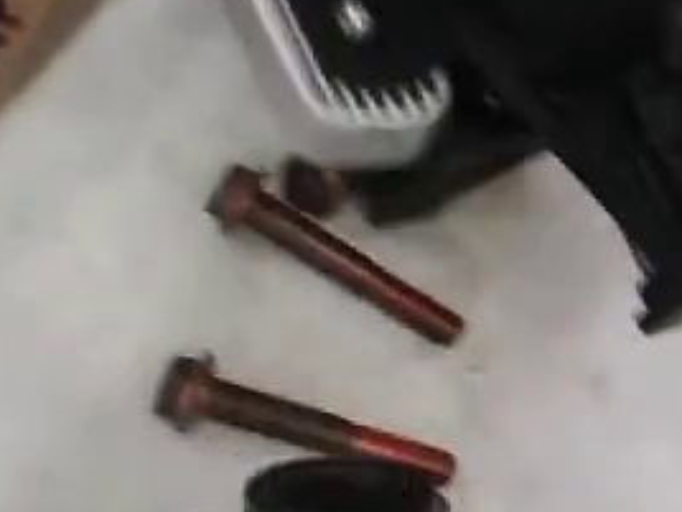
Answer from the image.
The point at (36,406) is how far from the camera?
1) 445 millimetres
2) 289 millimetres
2) 289 millimetres
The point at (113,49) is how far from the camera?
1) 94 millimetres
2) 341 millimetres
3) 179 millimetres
2) 341 millimetres
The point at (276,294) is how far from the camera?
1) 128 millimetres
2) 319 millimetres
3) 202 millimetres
2) 319 millimetres
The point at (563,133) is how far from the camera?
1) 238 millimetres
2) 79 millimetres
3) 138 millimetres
1) 238 millimetres
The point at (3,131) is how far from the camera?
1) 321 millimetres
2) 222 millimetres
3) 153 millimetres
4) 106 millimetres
1) 321 millimetres
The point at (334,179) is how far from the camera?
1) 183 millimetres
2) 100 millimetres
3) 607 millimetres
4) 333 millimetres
4) 333 millimetres
